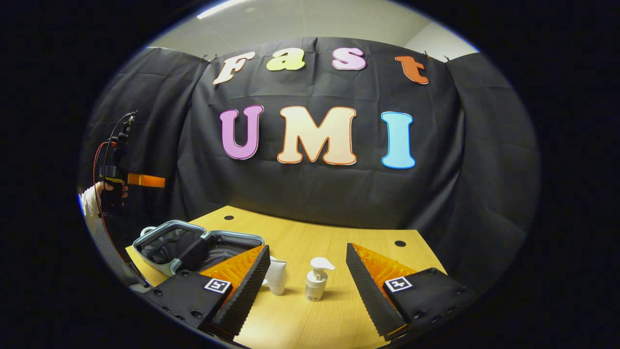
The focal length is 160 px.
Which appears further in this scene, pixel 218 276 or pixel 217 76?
pixel 217 76

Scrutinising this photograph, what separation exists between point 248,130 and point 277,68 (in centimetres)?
53.8

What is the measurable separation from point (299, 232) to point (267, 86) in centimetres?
92.8

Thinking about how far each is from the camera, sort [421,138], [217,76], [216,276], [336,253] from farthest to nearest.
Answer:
[217,76] > [421,138] > [336,253] > [216,276]

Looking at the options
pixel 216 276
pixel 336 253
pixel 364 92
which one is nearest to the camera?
pixel 216 276

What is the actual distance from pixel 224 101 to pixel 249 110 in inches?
11.25

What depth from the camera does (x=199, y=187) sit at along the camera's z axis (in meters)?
0.855

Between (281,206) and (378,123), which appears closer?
(378,123)

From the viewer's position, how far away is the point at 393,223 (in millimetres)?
679

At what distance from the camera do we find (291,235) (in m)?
0.641

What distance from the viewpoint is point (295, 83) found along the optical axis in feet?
2.386

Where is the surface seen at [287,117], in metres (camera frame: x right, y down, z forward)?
(-0.119, -0.353, 0.721)

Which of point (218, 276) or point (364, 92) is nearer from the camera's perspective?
point (218, 276)

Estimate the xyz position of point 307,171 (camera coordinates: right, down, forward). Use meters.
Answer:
(-0.015, -0.038, 0.721)

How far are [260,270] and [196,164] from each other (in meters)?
1.058

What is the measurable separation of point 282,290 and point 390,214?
0.614 metres

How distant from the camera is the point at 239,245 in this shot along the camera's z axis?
476mm

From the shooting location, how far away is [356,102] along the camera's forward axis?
0.688 m

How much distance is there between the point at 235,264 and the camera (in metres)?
0.094

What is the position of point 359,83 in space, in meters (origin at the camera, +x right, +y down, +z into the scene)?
(0.272, -0.604, 0.677)

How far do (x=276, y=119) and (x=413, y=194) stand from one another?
812 mm

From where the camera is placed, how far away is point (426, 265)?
36.5 cm

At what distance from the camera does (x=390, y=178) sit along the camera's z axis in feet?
2.128
